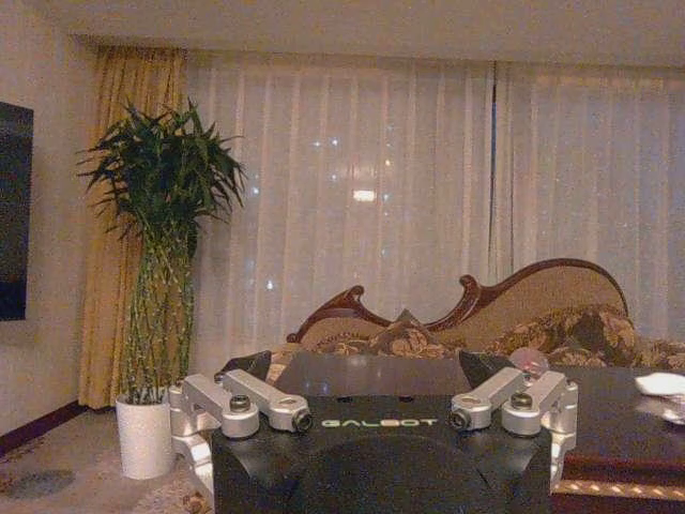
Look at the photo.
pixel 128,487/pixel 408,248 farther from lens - Pixel 408,248.
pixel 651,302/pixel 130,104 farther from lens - Pixel 651,302.
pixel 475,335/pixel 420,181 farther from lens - Pixel 420,181.
